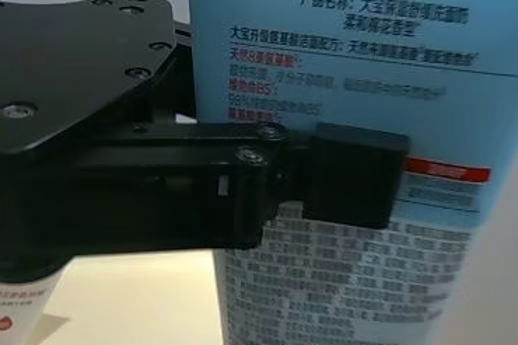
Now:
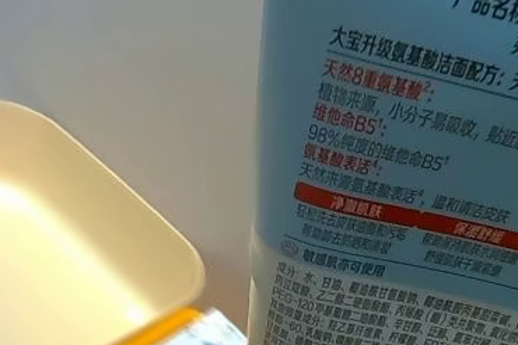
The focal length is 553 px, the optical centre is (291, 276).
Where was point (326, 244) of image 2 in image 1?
moved
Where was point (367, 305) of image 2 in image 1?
moved
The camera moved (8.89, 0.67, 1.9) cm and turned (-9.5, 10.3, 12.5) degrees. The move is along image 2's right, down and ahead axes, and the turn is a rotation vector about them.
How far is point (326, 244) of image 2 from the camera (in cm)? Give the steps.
Same point in image 1: it moved, so can't triangulate
Depth ~ 8.0 cm
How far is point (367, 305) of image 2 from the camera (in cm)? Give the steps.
Same point in image 1: it moved, so can't triangulate
Depth ~ 8.7 cm
